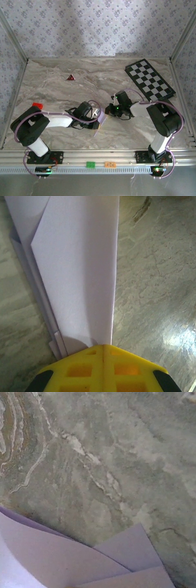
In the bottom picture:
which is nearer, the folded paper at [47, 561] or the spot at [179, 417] the spot at [179, 417]
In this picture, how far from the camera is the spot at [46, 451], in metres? 0.091 m
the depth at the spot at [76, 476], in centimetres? 8.5 cm
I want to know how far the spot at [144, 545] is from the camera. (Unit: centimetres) 7.3 cm
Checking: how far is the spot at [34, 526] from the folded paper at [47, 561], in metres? 0.014 m
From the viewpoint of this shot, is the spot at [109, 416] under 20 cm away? yes
